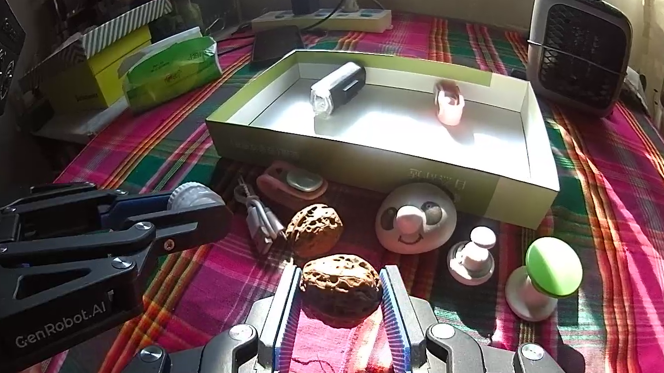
Input: With y measured upward from the image's bottom edge, which of the pink clip or the white knob at (473, 257) comes first when sorting by y descending?
Output: The pink clip.
Input: Suppose the round face toy is to be moved into the green-capped knob at (544, 274)'s column of the photo. Is the needed shift toward the left?
Output: No.
Input: To pan the camera from the pink clip toward the brown walnut, which way should it not turn, left or right?
Output: Right.
Input: Working rightmost-first in the camera view, which should be grasped before the other, the pink clip or the brown walnut?
Output: The pink clip.
Input: Would the pink clip take up less of the picture if it were relocated to the white knob at (473, 257)'s position?
Output: No.
Input: Would shifting the green-capped knob at (544, 274) to the left, in the camera's view, reduce its clearance from the round face toy?
Output: Yes.
